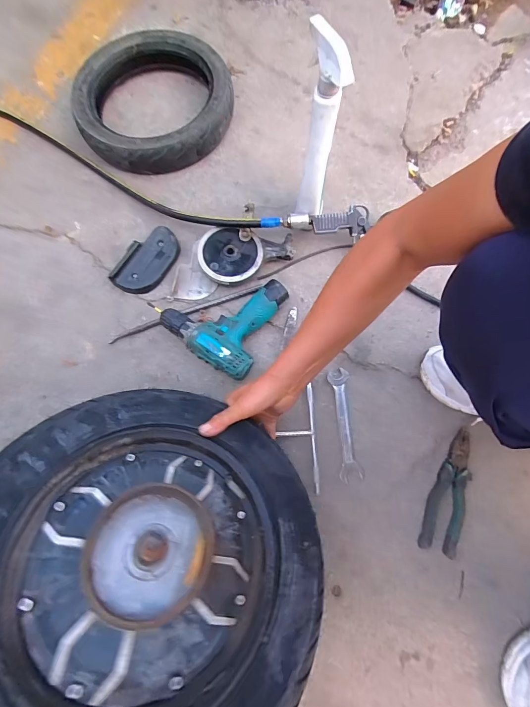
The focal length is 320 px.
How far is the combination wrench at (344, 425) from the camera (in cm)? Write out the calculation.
Edges: (337, 367), (352, 478)
Actual span parallel to the image plane ≈ 19.4 cm
Apparent span = √((352 − 337)² + (478 − 367)²) = 112 px
Distance from the camera = focal length × actual span / apparent span = 320 × 19.4 / 112 = 55.4 cm
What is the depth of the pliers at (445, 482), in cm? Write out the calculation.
Edges: (468, 430), (441, 549)
Actual span parallel to the image plane ≈ 19.7 cm
Apparent span = √((468 − 441)² + (549 − 430)²) = 122 px
Distance from the camera = focal length × actual span / apparent span = 320 × 19.7 / 122 = 51.7 cm
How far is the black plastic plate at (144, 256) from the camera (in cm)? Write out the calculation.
Edges: (170, 230), (125, 292)
Actual span parallel to the image plane ≈ 15.1 cm
Apparent span = √((170 − 125)² + (292 − 230)²) = 77 px
Distance from the camera = focal length × actual span / apparent span = 320 × 15.1 / 77 = 62.8 cm
